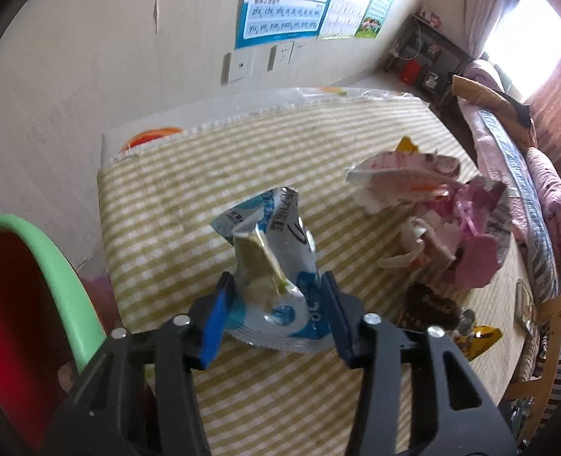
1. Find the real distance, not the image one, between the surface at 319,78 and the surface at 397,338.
Somewhere around 104.2cm.
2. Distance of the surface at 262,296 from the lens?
The depth is 10.1cm.
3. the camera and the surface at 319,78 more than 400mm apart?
Yes
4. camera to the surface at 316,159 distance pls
Approximately 18.6cm.
